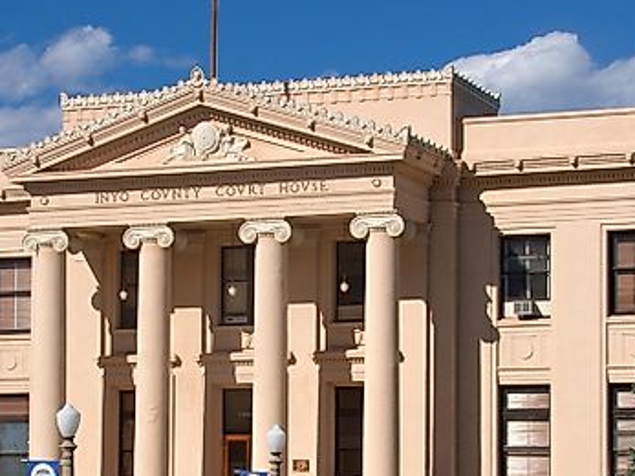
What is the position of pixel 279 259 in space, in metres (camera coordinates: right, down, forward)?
(-0.77, 0.42, 41.26)

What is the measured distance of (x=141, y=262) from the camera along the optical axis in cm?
4248

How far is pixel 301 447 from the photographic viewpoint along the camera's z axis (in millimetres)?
42823

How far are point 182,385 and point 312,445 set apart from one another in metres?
3.35

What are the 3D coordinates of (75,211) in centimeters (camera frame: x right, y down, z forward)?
(-502, -55, 4311)

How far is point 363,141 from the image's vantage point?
4033 centimetres

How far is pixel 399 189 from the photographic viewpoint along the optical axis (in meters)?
40.8

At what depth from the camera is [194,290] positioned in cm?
4436

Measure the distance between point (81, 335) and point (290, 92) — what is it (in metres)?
6.98

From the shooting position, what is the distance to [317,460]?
42.6m

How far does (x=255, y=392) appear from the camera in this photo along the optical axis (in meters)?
41.1

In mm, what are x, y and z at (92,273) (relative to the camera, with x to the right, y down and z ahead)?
(-4870, 772, 44815)

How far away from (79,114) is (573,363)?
12.6 metres

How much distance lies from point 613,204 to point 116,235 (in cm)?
1053

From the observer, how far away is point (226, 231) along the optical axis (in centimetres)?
4359

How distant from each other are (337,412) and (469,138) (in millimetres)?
6359

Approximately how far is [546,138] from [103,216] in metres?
9.23

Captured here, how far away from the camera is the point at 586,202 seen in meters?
41.6
